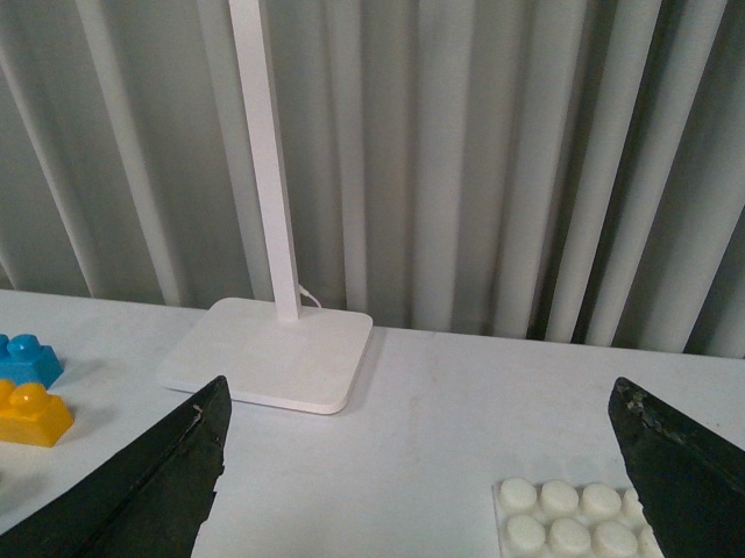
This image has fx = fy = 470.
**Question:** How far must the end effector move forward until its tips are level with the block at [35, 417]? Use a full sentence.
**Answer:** The approach-axis offset between the TCP and the block at [35, 417] is 21.1cm.

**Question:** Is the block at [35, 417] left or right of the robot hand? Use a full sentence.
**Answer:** In the photo, the block at [35, 417] is found to the left of the gripper.

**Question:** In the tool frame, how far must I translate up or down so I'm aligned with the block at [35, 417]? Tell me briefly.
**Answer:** Move 23.1cm down.

